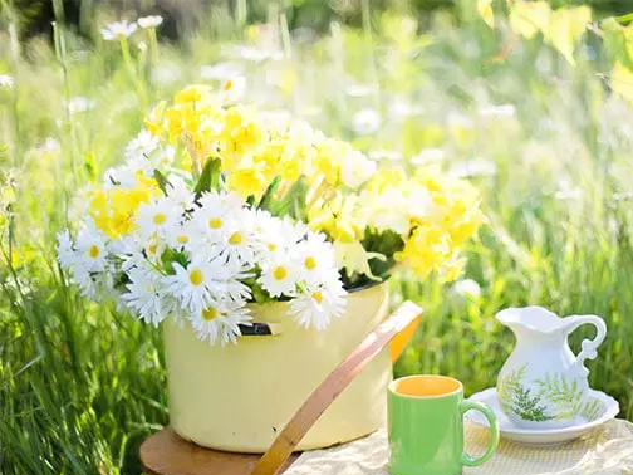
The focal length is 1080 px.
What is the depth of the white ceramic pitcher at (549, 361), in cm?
166.6
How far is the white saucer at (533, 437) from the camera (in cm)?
168.3
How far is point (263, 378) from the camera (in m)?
1.666
